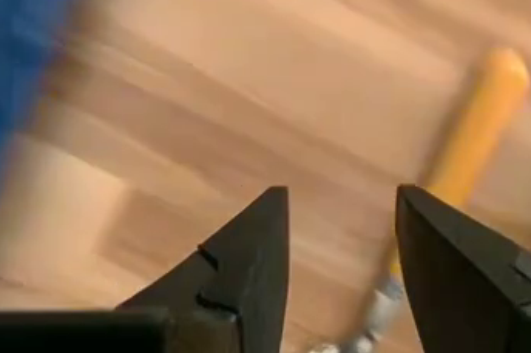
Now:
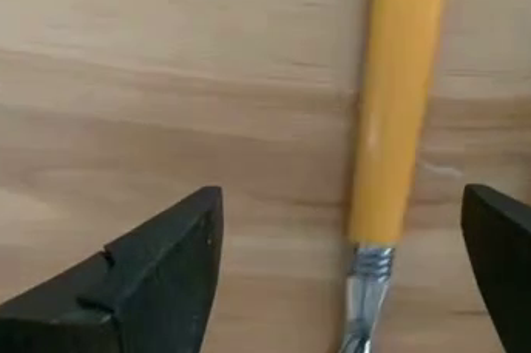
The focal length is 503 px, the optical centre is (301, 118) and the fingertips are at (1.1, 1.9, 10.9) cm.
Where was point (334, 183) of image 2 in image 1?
[382, 230]
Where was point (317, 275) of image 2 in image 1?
[354, 284]
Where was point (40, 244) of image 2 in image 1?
[195, 208]
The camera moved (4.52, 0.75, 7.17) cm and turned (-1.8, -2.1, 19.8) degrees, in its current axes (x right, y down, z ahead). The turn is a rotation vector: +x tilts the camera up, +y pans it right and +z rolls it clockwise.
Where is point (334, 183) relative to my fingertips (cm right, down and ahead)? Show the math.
Same point in image 1: (382, 230)
Lens distortion: small
With the camera's turn undone = (382, 230) rotated by (1.8, 2.1, -19.8) degrees = (431, 177)
Parallax in x = 431 - 334 = 97 px
Pixels from centre = 431 - 301 = 130 px
Depth = (focal length * move right - pixels from centre * move ahead) / parallax = (503 * 4.52 - 130 * 7.17) / 97 = (2273.56 - 932.1) / 97 = 1341.46 / 97 = 13.8 cm
Right of the camera = (x - centre x) * depth / focal length = (334 - 301) * 13.8 / 503 = 0.9 cm
Down from the camera = (y - centre y) * depth / focal length = (183 - 118) * 13.8 / 503 = 1.8 cm
From the fingertips = (right, down, depth) - fingertips = (0.9, 1.8, 13.8) - (1.1, 1.9, 10.9) = (-0.2, -0.1, 2.9) cm
Between the fingers? no
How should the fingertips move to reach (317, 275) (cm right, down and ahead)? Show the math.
Same point in image 1: (354, 284)
Lens distortion: small
With the camera's turn undone = (354, 284) rotated by (1.8, 2.1, -19.8) degrees = (422, 237)
Parallax in x = 422 - 317 = 105 px
Pixels from centre = 422 - 301 = 121 px
Depth = (focal length * move right - pixels from centre * move ahead) / parallax = (503 * 4.52 - 121 * 7.17) / 105 = (2273.56 - 867.57) / 105 = 1405.99 / 105 = 13.4 cm
Right of the camera = (x - centre x) * depth / focal length = (317 - 301) * 13.4 / 503 = 0.4 cm
Down from the camera = (y - centre y) * depth / focal length = (275 - 118) * 13.4 / 503 = 4.2 cm
From the fingertips = (right, down, depth) - fingertips = (0.4, 4.2, 13.4) - (1.1, 1.9, 10.9) = (-0.7, 2.3, 2.5) cm
Between the fingers? no
